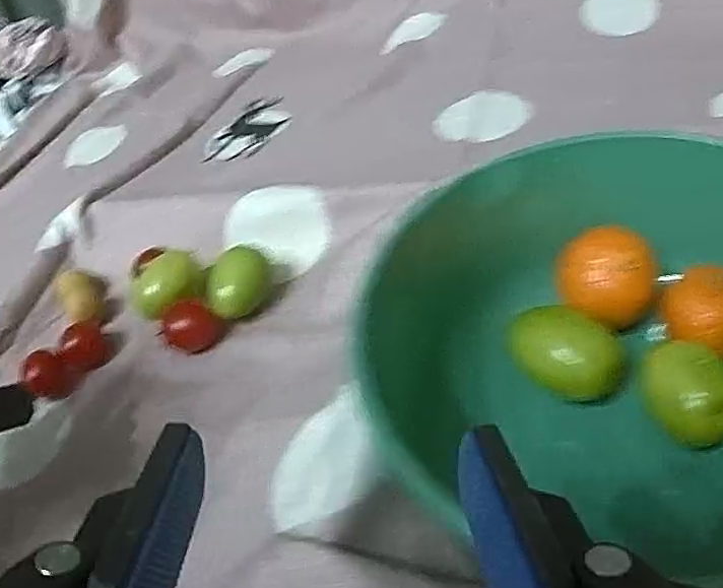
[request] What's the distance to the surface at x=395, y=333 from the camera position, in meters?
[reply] I'd estimate 0.229m.
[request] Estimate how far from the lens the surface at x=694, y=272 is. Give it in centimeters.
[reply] Maybe 23.8cm.
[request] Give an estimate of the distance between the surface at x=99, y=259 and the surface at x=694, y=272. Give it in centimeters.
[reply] 37.1cm
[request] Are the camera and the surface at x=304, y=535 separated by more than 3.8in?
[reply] Yes.
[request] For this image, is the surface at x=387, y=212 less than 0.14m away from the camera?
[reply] No.
